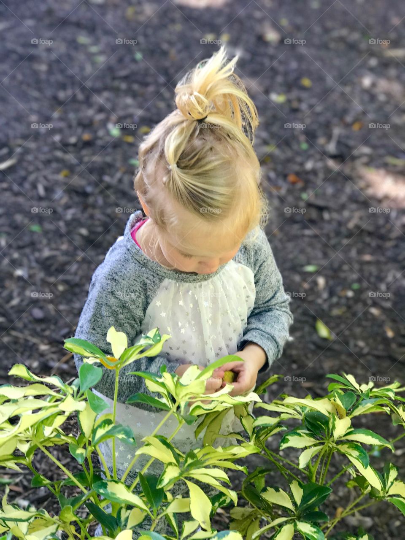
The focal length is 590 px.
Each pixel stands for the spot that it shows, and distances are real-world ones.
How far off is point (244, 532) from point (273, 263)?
2.47ft

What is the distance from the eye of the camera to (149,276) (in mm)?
1518

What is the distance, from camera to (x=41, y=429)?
3.49ft

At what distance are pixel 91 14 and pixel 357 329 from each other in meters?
3.38

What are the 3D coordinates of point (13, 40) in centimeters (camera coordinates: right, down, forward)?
(-139, -169, 434)

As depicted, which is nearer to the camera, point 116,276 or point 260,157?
point 116,276

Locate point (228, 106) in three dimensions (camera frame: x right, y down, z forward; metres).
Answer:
(0.06, -0.40, 1.46)

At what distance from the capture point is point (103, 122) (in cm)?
389

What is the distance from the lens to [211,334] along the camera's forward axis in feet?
5.27

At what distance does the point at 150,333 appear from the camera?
1155 mm

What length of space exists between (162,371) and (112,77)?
355cm

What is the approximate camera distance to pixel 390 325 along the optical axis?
118 inches

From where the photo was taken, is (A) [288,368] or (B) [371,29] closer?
(A) [288,368]

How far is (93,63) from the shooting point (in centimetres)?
431

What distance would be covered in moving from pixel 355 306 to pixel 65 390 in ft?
7.50

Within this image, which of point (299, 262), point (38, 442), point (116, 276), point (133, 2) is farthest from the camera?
point (133, 2)

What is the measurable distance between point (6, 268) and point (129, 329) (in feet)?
5.53

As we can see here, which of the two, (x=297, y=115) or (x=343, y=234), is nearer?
(x=343, y=234)

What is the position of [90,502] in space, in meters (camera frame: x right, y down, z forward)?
(-0.22, 0.45, 1.15)

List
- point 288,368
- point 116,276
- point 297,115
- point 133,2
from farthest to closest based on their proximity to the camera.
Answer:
point 133,2
point 297,115
point 288,368
point 116,276

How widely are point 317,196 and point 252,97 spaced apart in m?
1.05

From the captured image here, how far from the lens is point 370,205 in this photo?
3.59m

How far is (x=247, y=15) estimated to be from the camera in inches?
199
